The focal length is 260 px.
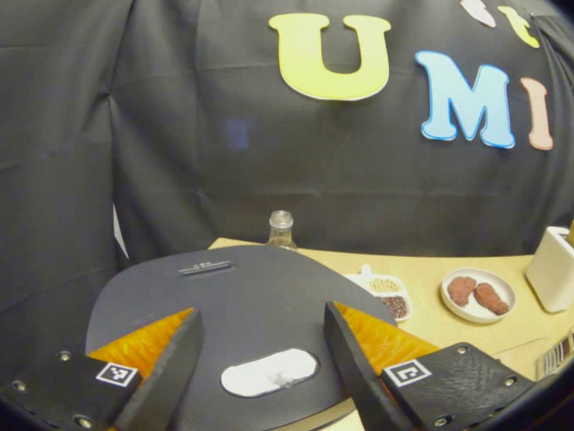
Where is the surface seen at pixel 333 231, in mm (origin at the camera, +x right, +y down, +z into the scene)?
(140, 55, 746)

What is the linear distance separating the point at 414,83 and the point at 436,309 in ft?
2.145

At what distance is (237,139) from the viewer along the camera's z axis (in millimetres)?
651

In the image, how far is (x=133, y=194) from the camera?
26.05 inches

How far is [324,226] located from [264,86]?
1.593ft

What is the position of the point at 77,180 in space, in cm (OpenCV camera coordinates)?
(-55.6, -9.4, 49.4)

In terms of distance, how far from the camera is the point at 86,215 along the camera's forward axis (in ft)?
1.729

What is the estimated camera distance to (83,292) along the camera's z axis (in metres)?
0.506

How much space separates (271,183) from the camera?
2.280ft

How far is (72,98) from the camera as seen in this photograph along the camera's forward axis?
0.426 meters

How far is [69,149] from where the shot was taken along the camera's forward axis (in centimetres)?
45.6

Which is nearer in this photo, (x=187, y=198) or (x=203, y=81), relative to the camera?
(x=203, y=81)

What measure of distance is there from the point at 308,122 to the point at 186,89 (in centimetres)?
36.7

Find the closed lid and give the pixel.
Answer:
(239, 312)

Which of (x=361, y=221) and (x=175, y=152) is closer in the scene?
(x=175, y=152)

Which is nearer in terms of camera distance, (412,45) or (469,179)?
(412,45)

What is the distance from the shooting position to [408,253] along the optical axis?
76.5cm

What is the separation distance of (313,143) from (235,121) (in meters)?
0.224
